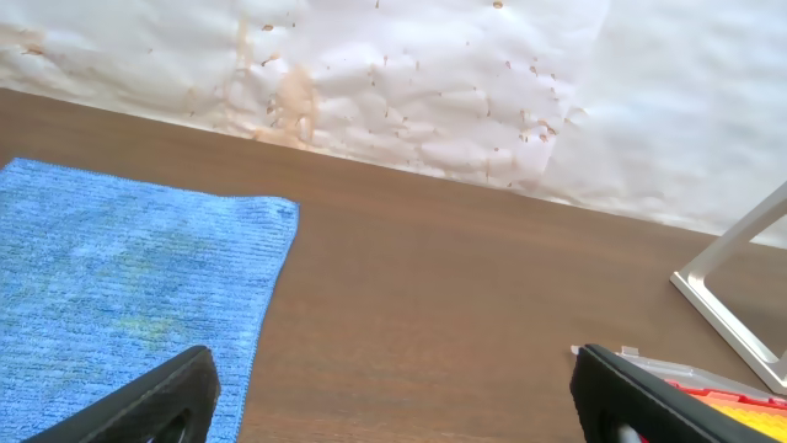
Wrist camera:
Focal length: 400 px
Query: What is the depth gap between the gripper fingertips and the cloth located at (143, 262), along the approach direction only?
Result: About 7.9 in
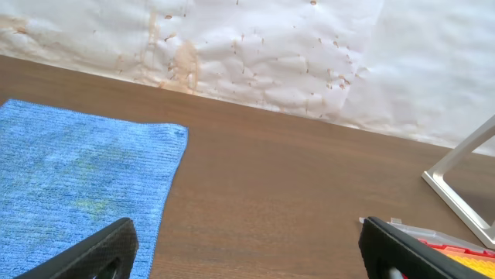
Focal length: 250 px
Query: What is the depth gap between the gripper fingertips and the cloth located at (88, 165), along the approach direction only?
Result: About 7.9 in
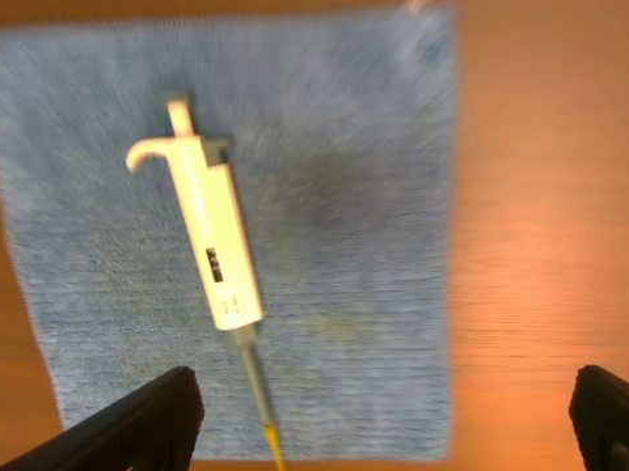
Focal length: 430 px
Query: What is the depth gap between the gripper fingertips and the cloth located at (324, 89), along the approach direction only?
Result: About 7.9 in
